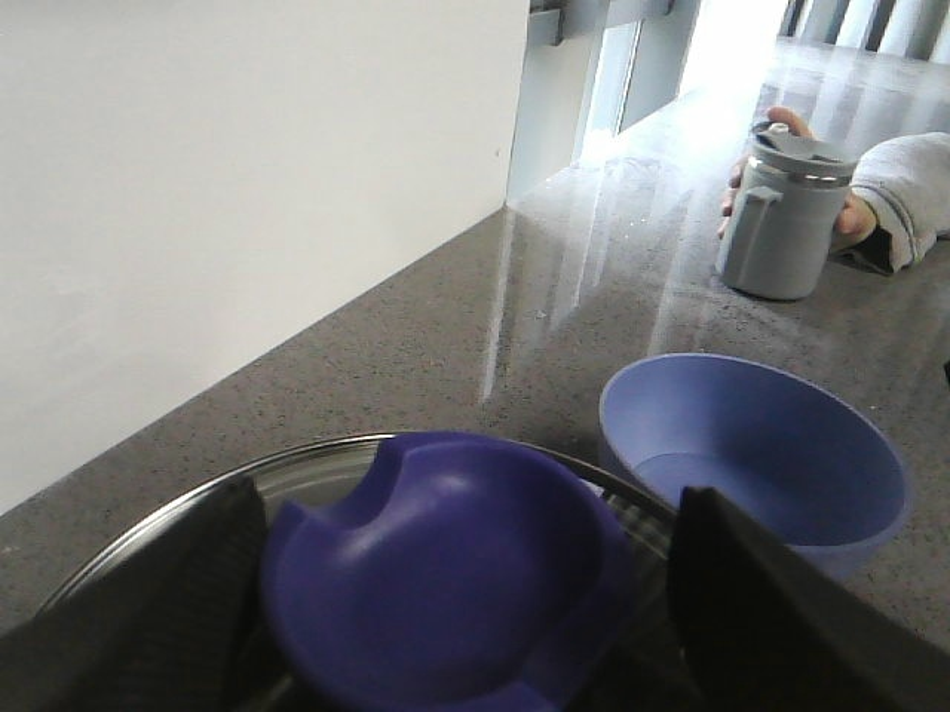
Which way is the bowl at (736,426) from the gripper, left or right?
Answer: right
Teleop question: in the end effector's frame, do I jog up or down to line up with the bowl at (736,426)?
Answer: down
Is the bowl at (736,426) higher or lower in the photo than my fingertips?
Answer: higher
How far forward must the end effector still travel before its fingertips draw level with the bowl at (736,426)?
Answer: 283mm
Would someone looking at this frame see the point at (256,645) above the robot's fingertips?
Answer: no
